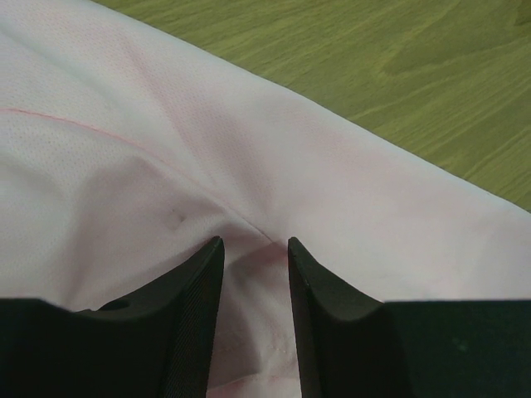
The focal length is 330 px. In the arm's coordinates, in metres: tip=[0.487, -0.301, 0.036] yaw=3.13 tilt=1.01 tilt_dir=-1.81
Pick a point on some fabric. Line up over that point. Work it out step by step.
Fabric: pixel (146, 148)
Where the gripper would land: (251, 243)
Gap right in the picture ≈ -0.048 m
Gap up in the picture ≈ 0.039 m
Picture right, in the arm's axes = (cos(yaw), sin(yaw)) = (cos(3.13), sin(3.13)) = (-1.000, 0.012)
Picture up, in the arm's axes = (-sin(yaw), cos(yaw)) = (-0.012, -1.000)
Move = gap right × picture right + gap up × picture up = -0.048 × (-1.000, 0.012) + 0.039 × (-0.012, -1.000) = (0.048, -0.040) m
Goal = tip + move = (0.487, -0.301) + (0.048, -0.040) = (0.535, -0.341) m
Length of the move = √(0.048² + (-0.040)²) = 0.062 m
Lined up to begin with (within 0.02 m)? 0.062 ≥ 0.02, so no
